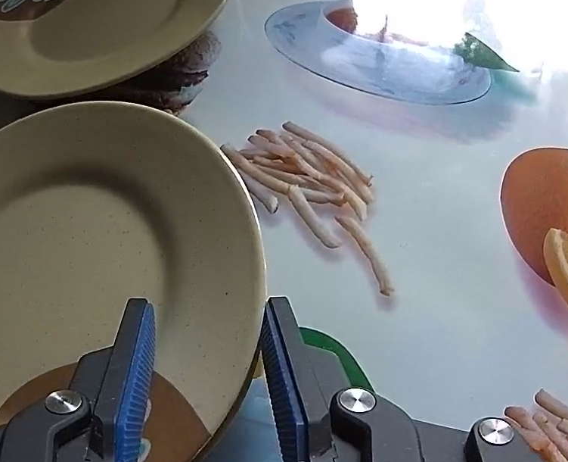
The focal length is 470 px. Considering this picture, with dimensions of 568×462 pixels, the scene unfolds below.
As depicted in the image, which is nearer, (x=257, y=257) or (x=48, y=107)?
(x=257, y=257)

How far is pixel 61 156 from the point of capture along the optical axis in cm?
15.5

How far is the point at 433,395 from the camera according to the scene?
13.3cm

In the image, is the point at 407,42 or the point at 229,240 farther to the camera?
the point at 407,42

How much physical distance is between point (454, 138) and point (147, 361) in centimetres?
14.2

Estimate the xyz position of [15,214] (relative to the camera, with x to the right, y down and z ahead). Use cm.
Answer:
(-9.8, -0.5, 15.1)

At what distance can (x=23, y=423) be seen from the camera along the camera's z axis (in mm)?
66

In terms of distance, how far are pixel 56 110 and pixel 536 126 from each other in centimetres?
19.8

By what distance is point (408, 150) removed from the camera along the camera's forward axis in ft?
0.573

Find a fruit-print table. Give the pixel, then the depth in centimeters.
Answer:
(467, 207), 16.2 centimeters

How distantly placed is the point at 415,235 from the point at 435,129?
0.049 m

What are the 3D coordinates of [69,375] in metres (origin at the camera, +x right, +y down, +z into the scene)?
(-0.062, 0.045, 0.124)

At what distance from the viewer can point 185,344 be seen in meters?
0.121

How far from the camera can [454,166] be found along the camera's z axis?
6.72 inches

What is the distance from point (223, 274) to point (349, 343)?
47mm

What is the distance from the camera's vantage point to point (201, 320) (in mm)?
123

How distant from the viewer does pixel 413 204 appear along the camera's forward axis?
16.4 centimetres
